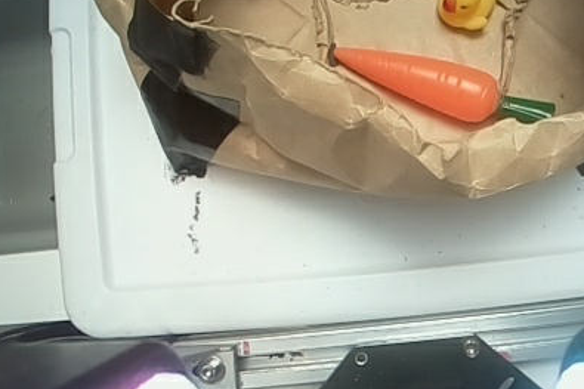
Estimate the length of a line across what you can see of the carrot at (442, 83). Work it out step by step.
Physical span ≈ 2.7 cm
Edges: (434, 108), (449, 62)
Apparent span = √((449 - 434)² + (108 - 62)²) = 48 px
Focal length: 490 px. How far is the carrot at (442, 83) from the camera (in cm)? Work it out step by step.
Distance = focal length · physical span / apparent span = 490 · 2.7 / 48 = 27.6 cm
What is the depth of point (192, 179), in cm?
28.8
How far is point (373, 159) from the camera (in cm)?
17.7
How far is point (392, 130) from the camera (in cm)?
16.0
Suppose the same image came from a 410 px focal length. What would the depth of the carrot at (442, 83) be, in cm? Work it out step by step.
Distance = focal length · physical span / apparent span = 410 · 2.7 / 48 = 23.1 cm
